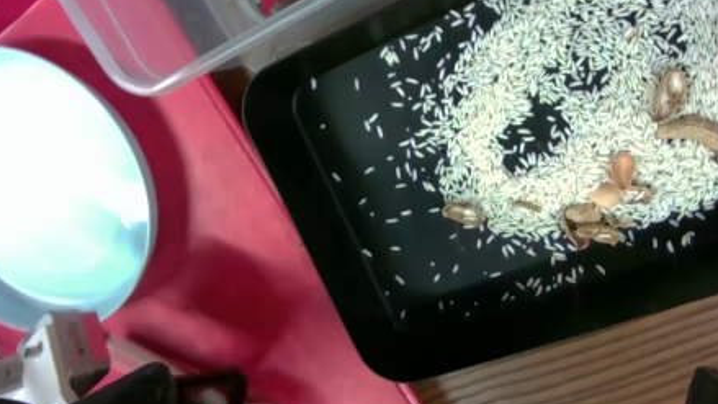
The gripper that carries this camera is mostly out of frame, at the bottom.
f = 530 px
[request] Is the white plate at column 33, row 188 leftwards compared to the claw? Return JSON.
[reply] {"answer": true}
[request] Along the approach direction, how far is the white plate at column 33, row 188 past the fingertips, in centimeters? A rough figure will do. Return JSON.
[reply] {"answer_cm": 24}
